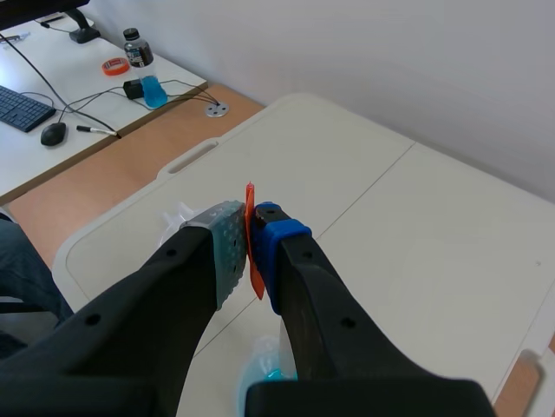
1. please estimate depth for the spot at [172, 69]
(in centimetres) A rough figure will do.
I'd say 118 cm.
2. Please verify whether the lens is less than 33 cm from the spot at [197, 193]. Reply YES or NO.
NO
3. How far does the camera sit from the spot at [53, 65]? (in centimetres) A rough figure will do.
The depth is 125 cm.
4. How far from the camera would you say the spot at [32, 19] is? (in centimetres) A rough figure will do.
113 cm.
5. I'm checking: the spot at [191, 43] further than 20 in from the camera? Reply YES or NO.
YES
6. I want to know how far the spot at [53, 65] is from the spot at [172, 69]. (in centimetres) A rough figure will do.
48 cm or so.
